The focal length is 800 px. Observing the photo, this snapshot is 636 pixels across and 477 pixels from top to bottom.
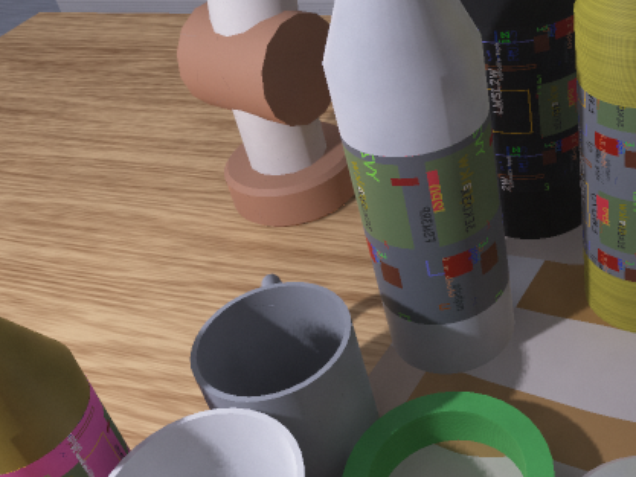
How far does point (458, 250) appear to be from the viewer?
0.403 m

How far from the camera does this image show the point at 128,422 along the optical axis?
49.1 cm

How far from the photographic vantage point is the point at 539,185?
0.502 meters

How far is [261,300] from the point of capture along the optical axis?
1.417 feet

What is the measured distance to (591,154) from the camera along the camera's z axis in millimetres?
396

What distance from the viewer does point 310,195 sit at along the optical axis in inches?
23.17

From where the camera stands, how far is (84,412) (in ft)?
1.182

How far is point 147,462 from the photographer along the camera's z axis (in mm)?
372

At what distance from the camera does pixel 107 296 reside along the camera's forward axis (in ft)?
1.943
